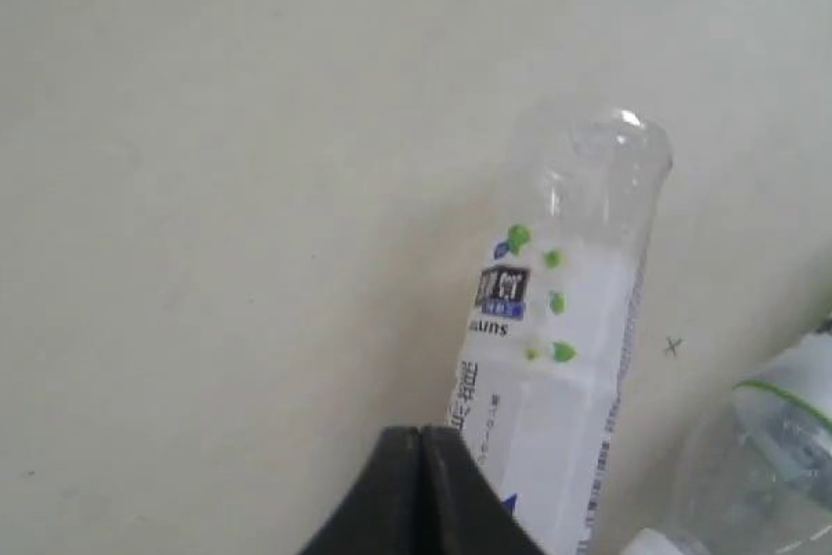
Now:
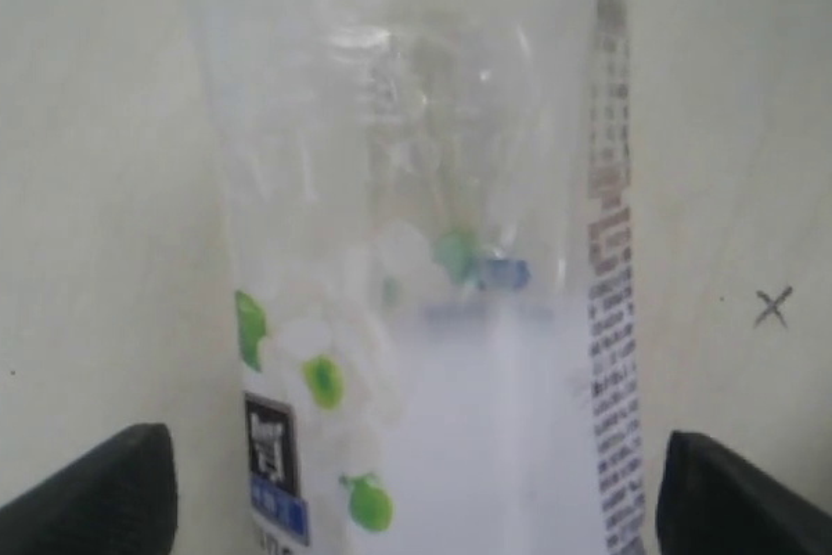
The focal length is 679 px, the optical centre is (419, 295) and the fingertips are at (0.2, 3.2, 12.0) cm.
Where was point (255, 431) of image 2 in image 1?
[502, 279]
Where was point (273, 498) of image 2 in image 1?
[503, 306]
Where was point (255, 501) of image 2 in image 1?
[487, 310]
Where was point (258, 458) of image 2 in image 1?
[499, 291]
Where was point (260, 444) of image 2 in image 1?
[503, 285]
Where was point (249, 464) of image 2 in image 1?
[490, 295]
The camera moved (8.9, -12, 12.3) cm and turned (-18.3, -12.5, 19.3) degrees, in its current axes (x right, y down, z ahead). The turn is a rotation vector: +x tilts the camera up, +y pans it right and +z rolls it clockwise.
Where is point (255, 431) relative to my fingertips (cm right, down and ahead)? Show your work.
In image 1: (502, 279)
Lens distortion: small
With the camera's turn undone = (502, 279) rotated by (18.3, 12.5, -19.3) degrees = (618, -9)
Disparity in y = -9 − 431 = -440 px
Pixels from centre = -9 − 295 = -304 px
Depth = (focal length × move down − pixels from centre × move ahead) / disparity = (679 × (-12) − (-304) × 12.3) / (-440) = (-8148 − (-3739.2)) / (-440) = -4408.8 / (-440) = 10.0 cm
Right of the camera = (x − centre x) × depth / focal length = (255 − 419) × 10.0 / 679 = -2.4 cm
Down from the camera = (y − centre y) × depth / focal length = (431 − 295) × 10.0 / 679 = 2.0 cm
From the fingertips = (right, down, depth) − fingertips = (-2.4, 2.0, 10.0) − (0.2, 3.2, 12.0) = (-2.6, -1.2, -2.0) cm
Between the fingers? no
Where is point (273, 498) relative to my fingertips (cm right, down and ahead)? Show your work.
In image 1: (503, 306)
Lens distortion: small
With the camera's turn undone = (503, 306) rotated by (18.3, 12.5, -19.3) degrees = (627, 21)
Disparity in y = 21 − 498 = -477 px
Pixels from centre = 21 − 295 = -274 px
Depth = (focal length × move down − pixels from centre × move ahead) / disparity = (679 × (-12) − (-274) × 12.3) / (-477) = (-8148 − (-3370.2)) / (-477) = -4777.8 / (-477) = 10.0 cm
Right of the camera = (x − centre x) × depth / focal length = (273 − 419) × 10.0 / 679 = -2.2 cm
Down from the camera = (y − centre y) × depth / focal length = (498 − 295) × 10.0 / 679 = 3.0 cm
From the fingertips = (right, down, depth) − fingertips = (-2.2, 3.0, 10.0) − (0.2, 3.2, 12.0) = (-2.4, -0.2, -2.0) cm
Between the fingers? maybe
